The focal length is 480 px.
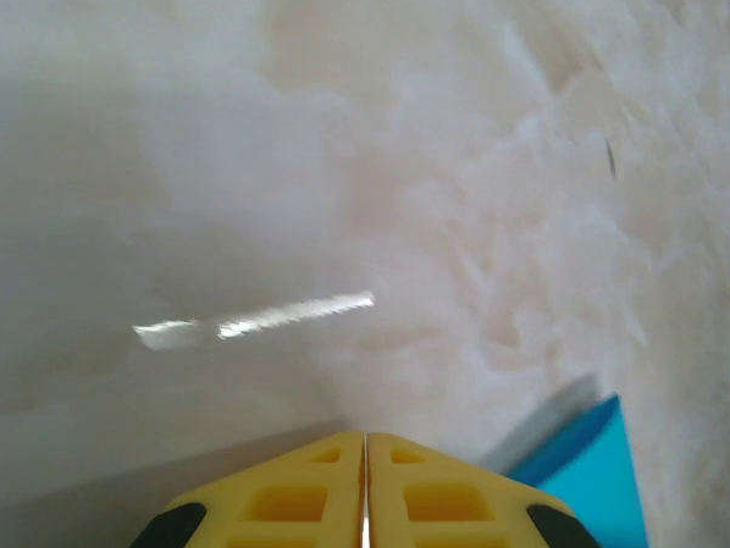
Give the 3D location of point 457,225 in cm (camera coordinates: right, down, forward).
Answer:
(2.2, -1.2, 11.5)

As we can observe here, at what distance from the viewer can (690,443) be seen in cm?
18.0

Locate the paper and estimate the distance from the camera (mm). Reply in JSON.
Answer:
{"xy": [596, 483], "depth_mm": 140}

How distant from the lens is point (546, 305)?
13.3cm

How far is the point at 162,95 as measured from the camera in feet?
0.256

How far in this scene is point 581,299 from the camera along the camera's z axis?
0.471 ft

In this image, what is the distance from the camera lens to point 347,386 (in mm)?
95

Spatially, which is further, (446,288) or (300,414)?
(446,288)

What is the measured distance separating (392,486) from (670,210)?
166 millimetres

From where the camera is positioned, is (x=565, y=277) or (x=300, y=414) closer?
(x=300, y=414)

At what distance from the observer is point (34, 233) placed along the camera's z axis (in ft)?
0.220

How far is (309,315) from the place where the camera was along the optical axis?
91 mm

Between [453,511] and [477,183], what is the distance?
3.02 inches

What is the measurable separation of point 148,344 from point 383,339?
0.152 ft

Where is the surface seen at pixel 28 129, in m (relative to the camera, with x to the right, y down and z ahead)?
(-0.048, -0.020, 0.067)

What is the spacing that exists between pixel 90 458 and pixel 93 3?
0.225 ft

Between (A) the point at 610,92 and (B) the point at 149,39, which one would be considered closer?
(B) the point at 149,39

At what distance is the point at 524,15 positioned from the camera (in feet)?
0.441
